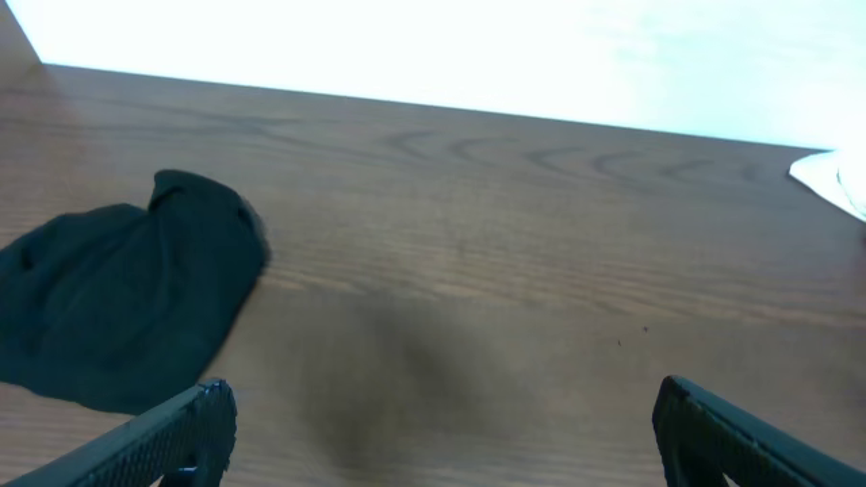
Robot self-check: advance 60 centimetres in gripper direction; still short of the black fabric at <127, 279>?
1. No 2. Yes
1
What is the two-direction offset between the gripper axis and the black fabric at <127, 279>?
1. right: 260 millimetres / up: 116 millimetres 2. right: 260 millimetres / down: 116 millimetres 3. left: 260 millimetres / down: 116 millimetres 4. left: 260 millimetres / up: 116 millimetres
3
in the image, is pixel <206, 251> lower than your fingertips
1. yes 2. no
2
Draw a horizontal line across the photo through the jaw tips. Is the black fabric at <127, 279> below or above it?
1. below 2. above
2
